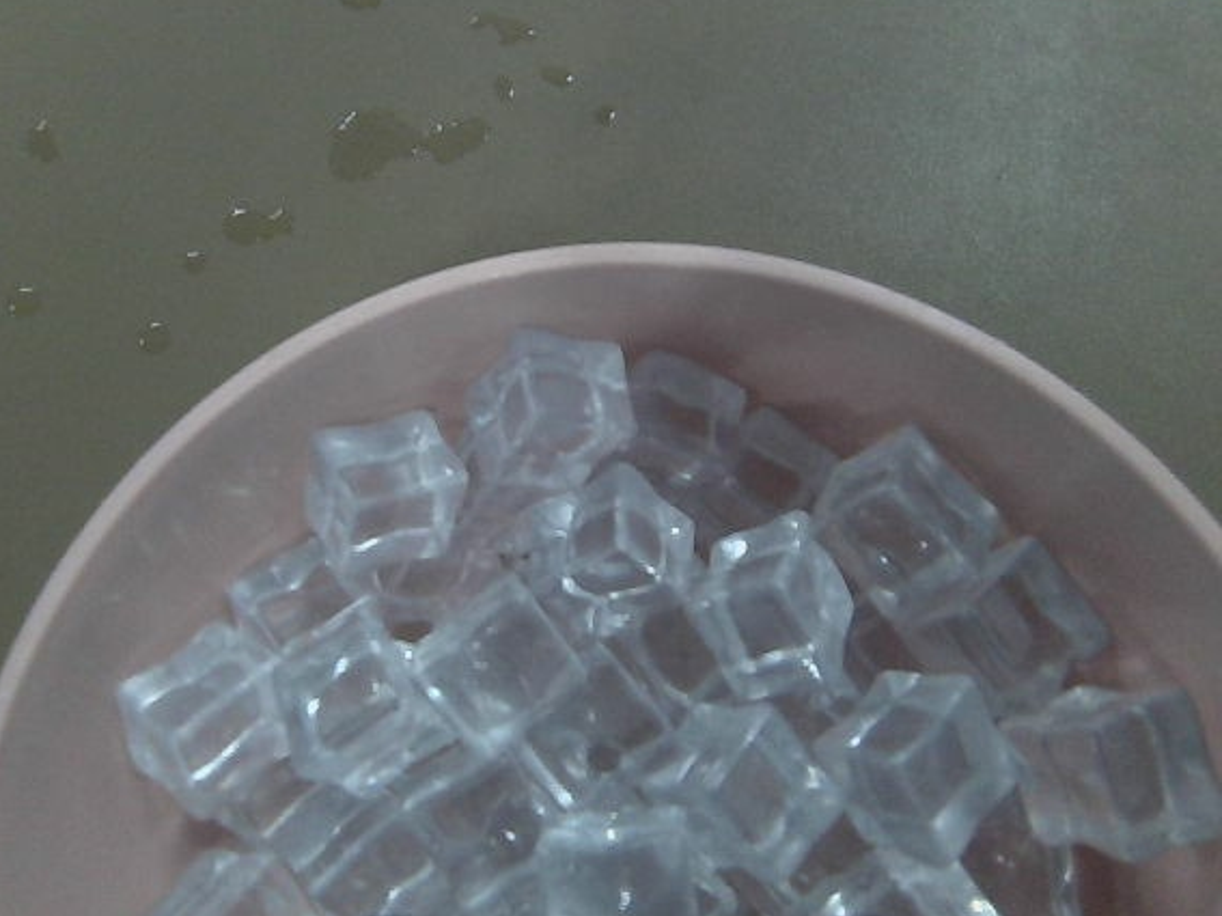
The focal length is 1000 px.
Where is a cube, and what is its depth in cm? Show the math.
Position in the image: (386, 483)
Endpoints: (306, 508), (466, 476)
Size in pixels = sqrt((466 - 306)^2 + (508 - 476)^2) = 163 px
True size: about 3.0 cm
Depth = focal length * true size / size in pixels = 1000 * 3.0 / 163 = 18.4 cm
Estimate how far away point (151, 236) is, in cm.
27.0
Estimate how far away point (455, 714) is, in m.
0.174
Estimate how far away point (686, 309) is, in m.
0.163
